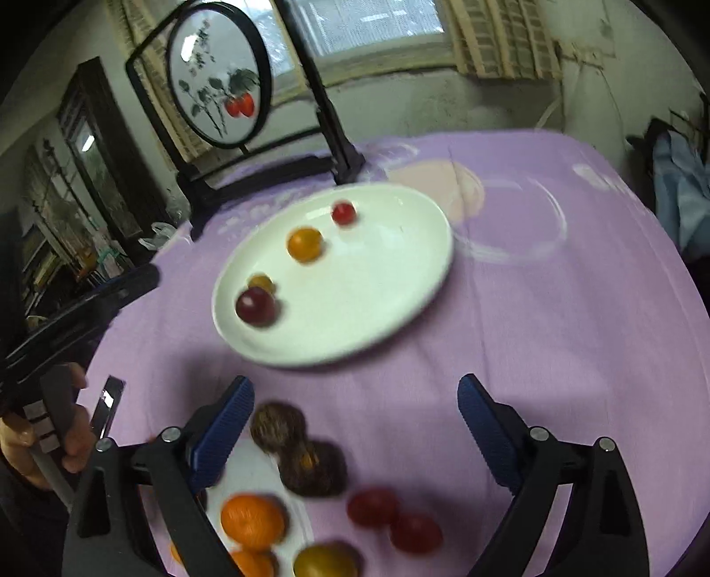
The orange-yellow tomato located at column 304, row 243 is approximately 4 cm in width.
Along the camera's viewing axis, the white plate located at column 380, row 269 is 27 cm out.
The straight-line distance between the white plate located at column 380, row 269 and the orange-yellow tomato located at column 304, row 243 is 9 cm.
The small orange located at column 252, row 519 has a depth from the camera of 12 cm.
